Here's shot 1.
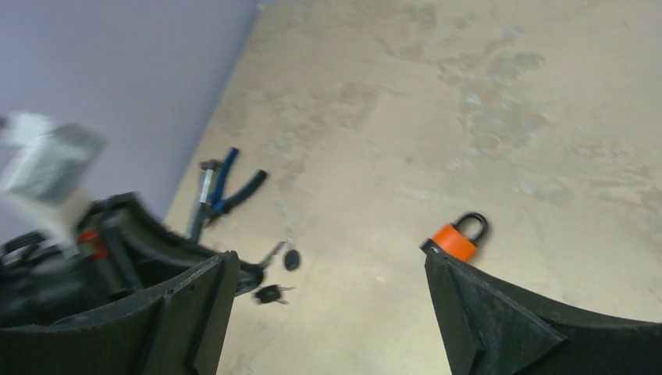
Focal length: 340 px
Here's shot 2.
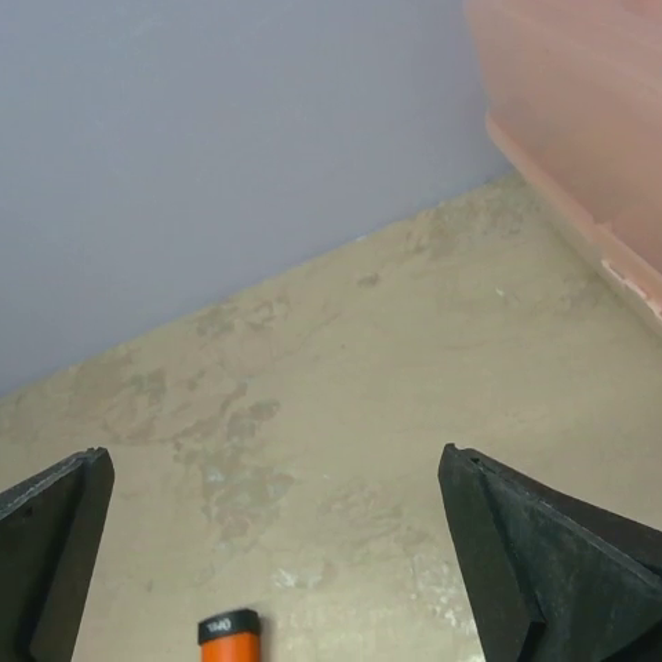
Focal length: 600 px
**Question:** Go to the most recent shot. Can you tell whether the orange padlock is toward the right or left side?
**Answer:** left

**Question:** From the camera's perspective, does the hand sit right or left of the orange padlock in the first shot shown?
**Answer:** left

